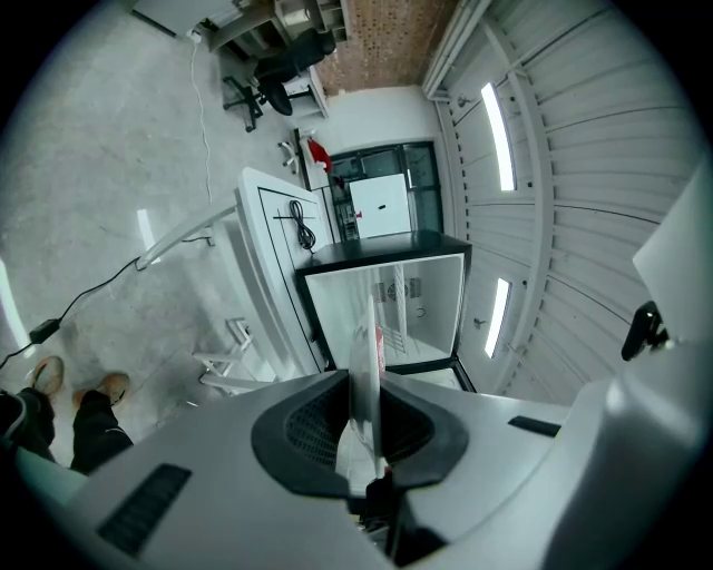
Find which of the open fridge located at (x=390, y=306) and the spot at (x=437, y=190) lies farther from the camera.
The spot at (x=437, y=190)
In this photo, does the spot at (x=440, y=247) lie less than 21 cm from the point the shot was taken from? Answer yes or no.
No
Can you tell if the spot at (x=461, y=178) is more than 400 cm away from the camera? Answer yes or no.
No
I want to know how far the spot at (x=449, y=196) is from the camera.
Approx. 279 cm
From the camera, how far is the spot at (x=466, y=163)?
Approx. 225 cm
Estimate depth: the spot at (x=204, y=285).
Approx. 83 cm
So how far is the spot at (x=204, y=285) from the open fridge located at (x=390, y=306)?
Approx. 109 cm
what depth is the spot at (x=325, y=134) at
Approx. 250 cm
